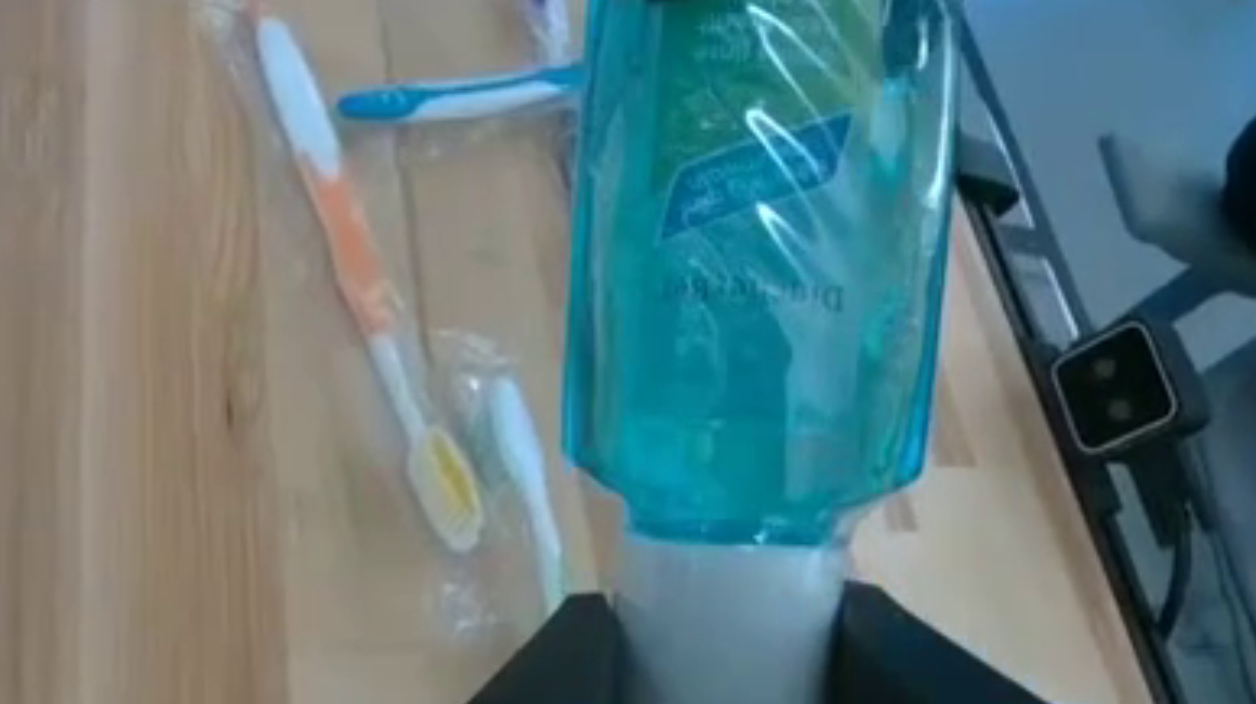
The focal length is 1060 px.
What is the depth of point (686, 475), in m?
0.096
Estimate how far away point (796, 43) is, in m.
0.092
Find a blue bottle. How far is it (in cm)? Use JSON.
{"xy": [770, 85], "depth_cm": 9.3}
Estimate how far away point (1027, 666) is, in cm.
37.2
